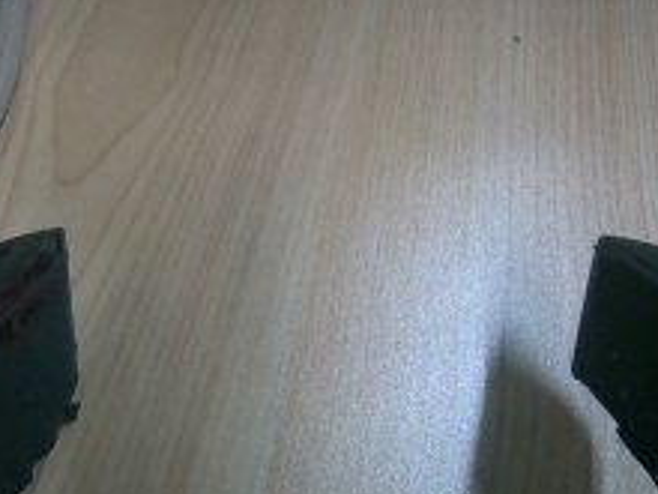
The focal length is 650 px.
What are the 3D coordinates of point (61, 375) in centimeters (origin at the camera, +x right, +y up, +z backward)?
(-3.6, -1.7, -8.5)

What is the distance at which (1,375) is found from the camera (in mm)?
68

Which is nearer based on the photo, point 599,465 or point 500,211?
point 599,465

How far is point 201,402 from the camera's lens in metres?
0.101

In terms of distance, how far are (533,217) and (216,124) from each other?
0.208 feet

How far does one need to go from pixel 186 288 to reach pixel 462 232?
5.1 cm

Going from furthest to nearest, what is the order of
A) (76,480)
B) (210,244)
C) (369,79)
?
(369,79)
(210,244)
(76,480)

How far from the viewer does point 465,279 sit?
0.387 feet

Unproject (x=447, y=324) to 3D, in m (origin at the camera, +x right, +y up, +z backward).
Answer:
(0.020, -0.013, -0.113)

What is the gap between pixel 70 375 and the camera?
3.77 inches

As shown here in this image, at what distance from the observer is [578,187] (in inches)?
5.14

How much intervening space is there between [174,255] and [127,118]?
33 millimetres

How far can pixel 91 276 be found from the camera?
0.109m

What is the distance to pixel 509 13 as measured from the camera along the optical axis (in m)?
0.152

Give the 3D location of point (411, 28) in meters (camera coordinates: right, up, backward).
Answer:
(0.018, 0.048, -0.146)

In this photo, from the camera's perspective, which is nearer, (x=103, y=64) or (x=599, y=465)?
(x=599, y=465)

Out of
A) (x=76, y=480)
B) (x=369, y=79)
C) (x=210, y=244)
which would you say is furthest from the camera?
(x=369, y=79)

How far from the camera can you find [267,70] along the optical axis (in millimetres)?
136

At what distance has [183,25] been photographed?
0.139 metres

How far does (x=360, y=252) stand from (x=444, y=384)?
1.06 inches

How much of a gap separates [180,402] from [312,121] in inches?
2.42

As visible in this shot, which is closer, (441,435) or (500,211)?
(441,435)

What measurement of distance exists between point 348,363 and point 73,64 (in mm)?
83
